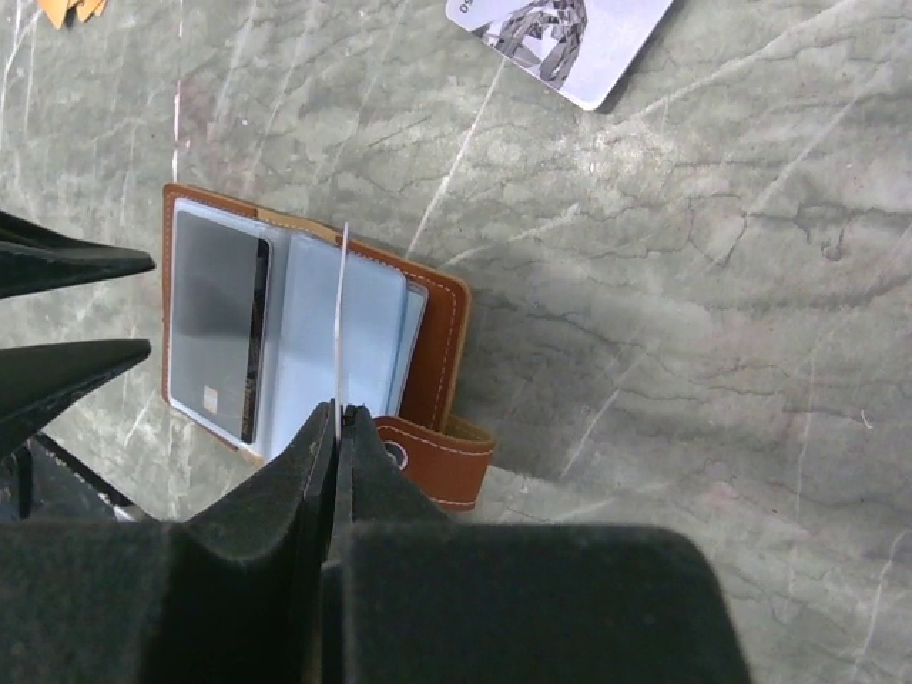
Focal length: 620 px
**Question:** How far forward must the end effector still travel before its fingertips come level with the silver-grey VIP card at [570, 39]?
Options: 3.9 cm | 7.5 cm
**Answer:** 7.5 cm

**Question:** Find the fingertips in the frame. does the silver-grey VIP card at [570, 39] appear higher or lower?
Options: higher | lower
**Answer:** higher

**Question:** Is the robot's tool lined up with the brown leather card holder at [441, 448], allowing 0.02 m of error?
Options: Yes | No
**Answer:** No

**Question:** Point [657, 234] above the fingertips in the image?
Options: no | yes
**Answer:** yes

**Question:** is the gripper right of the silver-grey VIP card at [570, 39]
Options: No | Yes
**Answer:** No

